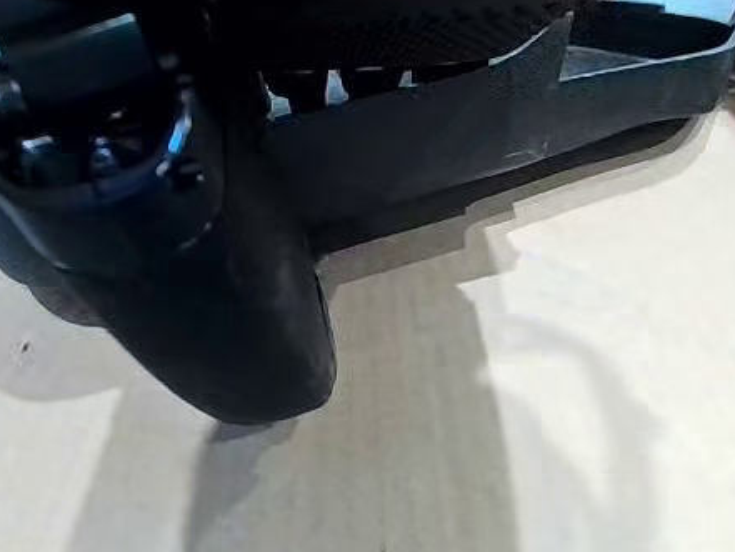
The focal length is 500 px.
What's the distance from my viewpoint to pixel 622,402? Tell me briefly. 11.1 centimeters.
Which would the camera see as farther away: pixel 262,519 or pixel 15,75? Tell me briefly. I'd go with pixel 262,519.
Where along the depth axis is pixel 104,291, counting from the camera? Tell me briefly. 6.2 centimeters.
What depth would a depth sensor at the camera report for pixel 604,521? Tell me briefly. Its depth is about 9.8 centimeters.
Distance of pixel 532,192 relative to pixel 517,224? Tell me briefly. They're about 1.1 centimeters apart.
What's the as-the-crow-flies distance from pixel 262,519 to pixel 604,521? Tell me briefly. Approximately 6.2 centimeters.
